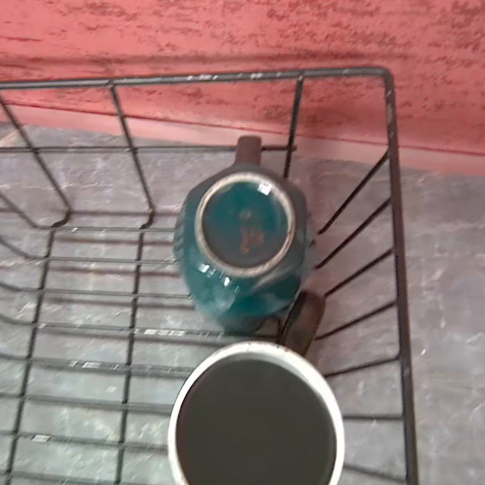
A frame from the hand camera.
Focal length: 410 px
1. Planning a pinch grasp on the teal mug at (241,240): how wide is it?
7.0 cm
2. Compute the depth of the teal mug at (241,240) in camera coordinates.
19.4 cm
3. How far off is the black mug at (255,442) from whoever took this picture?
18.9 cm
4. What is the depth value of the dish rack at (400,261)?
20.3 cm
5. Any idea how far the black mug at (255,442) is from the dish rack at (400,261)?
10.9 cm
